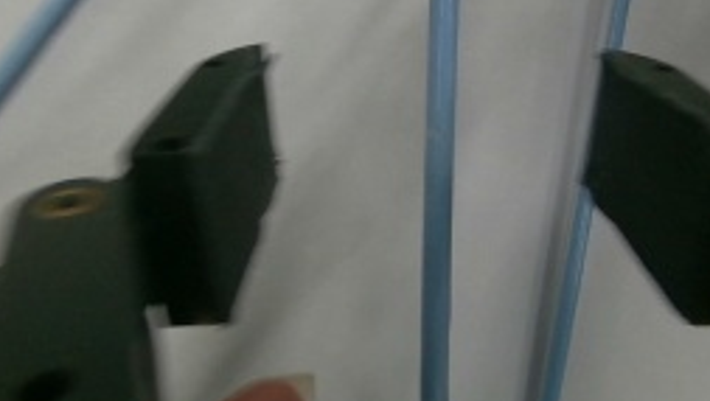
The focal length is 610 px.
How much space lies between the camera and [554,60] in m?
0.159

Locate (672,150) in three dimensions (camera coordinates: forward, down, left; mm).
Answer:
(85, -7, -46)

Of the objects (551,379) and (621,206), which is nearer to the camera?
(621,206)

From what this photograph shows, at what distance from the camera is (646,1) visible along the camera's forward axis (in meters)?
0.168

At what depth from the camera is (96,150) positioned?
137 mm

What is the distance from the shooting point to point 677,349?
0.488ft

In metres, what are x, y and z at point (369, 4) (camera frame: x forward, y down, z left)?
(0.154, -0.051, -0.004)

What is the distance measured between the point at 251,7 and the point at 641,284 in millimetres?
120

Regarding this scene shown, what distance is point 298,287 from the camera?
0.139 m

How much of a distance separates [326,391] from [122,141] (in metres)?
0.071

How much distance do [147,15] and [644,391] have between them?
14.9 centimetres

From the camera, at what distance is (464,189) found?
149mm

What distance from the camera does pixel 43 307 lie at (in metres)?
0.064

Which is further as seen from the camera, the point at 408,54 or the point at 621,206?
the point at 408,54

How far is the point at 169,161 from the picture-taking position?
78mm

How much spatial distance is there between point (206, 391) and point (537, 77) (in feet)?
0.361

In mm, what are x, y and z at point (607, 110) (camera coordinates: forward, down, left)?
(101, -15, -44)

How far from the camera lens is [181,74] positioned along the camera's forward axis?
0.470 feet

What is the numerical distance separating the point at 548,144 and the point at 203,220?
10.3 centimetres

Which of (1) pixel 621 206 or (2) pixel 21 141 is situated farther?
(2) pixel 21 141

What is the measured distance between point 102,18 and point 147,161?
0.082m
